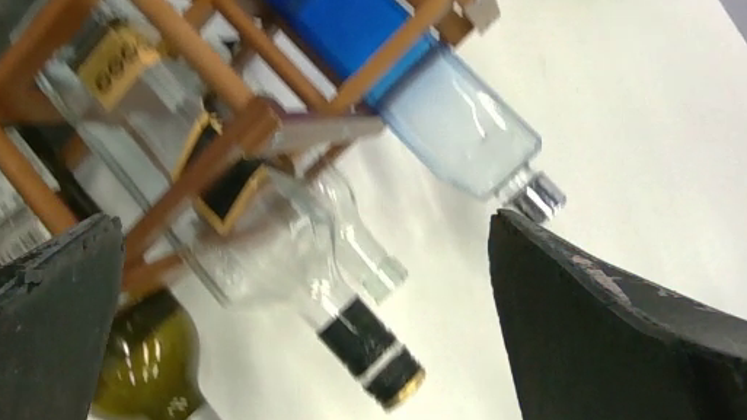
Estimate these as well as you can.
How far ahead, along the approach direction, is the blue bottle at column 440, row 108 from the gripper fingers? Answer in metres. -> 0.19 m.
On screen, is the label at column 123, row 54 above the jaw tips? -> Yes.
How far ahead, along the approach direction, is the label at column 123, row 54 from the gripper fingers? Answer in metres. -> 0.16 m.
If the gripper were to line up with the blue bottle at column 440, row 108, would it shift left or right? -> Right.
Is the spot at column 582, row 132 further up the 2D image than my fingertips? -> Yes.
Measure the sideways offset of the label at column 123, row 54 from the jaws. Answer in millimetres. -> 94 mm left.
